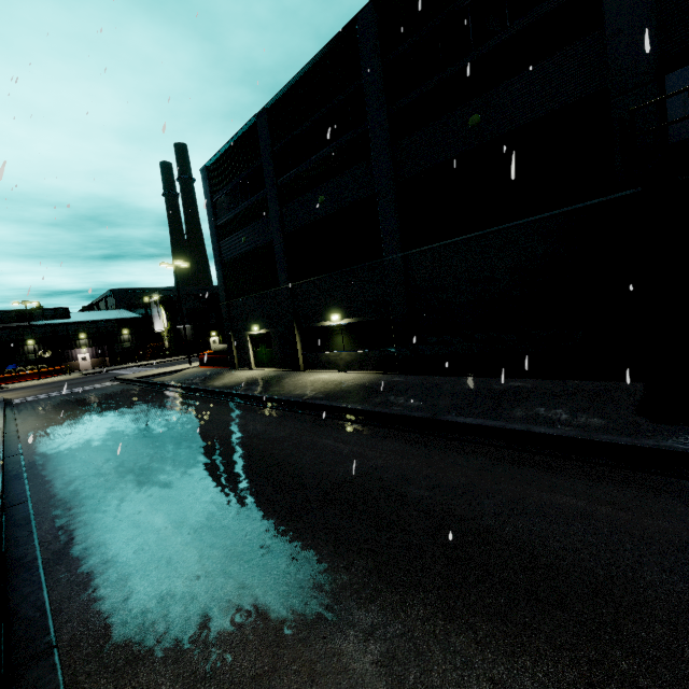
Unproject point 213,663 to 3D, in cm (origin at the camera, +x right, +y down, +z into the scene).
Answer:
(-116, 282, 304)

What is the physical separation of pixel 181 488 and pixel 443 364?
10.4m

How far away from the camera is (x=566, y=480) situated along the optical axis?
5242 mm

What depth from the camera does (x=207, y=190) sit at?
25.3 m

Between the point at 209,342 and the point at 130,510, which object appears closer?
the point at 130,510

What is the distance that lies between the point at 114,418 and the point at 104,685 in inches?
538

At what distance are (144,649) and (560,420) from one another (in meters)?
8.47

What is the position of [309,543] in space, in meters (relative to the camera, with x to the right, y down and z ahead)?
(-0.46, 2.62, 4.54)

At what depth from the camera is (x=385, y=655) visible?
9.59 ft

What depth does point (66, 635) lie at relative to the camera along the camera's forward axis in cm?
355

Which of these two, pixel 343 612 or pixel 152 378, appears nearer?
pixel 343 612

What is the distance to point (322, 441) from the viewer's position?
8.32m

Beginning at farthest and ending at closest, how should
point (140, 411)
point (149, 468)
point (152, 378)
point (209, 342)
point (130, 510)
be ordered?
point (209, 342) → point (152, 378) → point (140, 411) → point (149, 468) → point (130, 510)

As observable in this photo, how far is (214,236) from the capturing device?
25.5 metres

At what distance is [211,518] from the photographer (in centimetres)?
548

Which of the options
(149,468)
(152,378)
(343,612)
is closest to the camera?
(343,612)

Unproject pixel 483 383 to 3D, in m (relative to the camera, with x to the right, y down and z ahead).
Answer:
(4.69, 1.32, 11.58)

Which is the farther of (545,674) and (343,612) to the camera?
(343,612)

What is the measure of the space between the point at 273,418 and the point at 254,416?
994mm

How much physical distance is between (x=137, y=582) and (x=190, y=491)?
2378mm

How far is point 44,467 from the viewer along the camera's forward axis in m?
9.08

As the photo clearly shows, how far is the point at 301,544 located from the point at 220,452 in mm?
4676

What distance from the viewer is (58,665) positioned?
3139 mm
